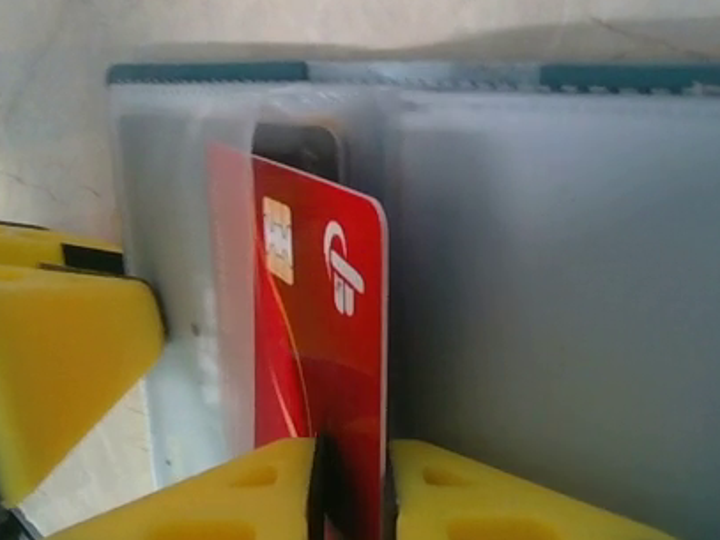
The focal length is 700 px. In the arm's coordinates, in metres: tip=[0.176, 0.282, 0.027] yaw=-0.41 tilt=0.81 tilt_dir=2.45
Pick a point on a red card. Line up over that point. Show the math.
Red card: at (315, 300)
Where the gripper would land: (351, 475)
Error right in the picture ≈ -0.005 m
Error up in the picture ≈ 0.025 m
Picture right, in the arm's axes = (cos(yaw), sin(yaw)) = (cos(-0.41), sin(-0.41)) = (0.917, -0.399)
Picture up, in the arm's axes = (-sin(yaw), cos(yaw)) = (0.399, 0.917)
Move = error right × picture right + error up × picture up = -0.005 × (0.917, -0.399) + 0.025 × (0.399, 0.917) = (0.005, 0.025) m
Goal = tip + move = (0.176, 0.282) + (0.005, 0.025) = (0.181, 0.307) m
Distance to move = √(0.005² + 0.025²) = 0.025 m
Already lined up (within 0.02 m)? 0.025 ≥ 0.02, so no
